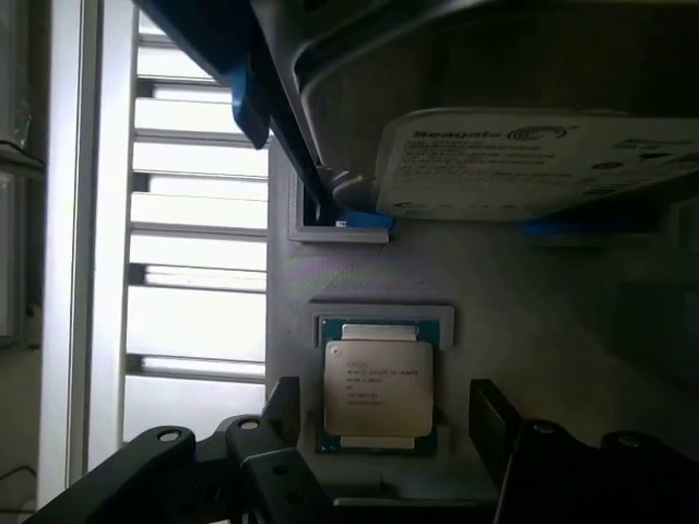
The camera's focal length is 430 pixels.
Guess how far the upright silver hard drive seen at (524,164) is from the lens.
(1) 37 mm (2) 79 mm (3) 17 mm (4) 170 mm
Answer: (2)
Guess how far the spot at pixel (66,97) is from the lens.
(1) 105 mm (2) 316 mm (3) 547 mm (4) 182 mm
Answer: (4)
Guess how far the grey fixture block seen at (446,326) is from the lens.
(1) 79 mm (2) 167 mm
Answer: (2)
Guess how far the cpu seen at (378,386) is from the lens.
(1) 279 mm (2) 165 mm (3) 473 mm
Answer: (2)
Guess how far the spot at pixel (445,163) is from the lens.
(1) 79 mm (2) 46 mm
Answer: (1)
Guess how far the spot at pixel (98,312) is from the lens.
(1) 277 mm (2) 188 mm
Answer: (2)
depth from camera for the spot at pixel (298,334)
(1) 177 mm (2) 55 mm (3) 98 mm (4) 30 mm
Answer: (1)
As seen in the photo, which lies farther from the camera: the spot at pixel (480,204) or the spot at pixel (113,342)?
(1) the spot at pixel (113,342) (2) the spot at pixel (480,204)
Answer: (1)
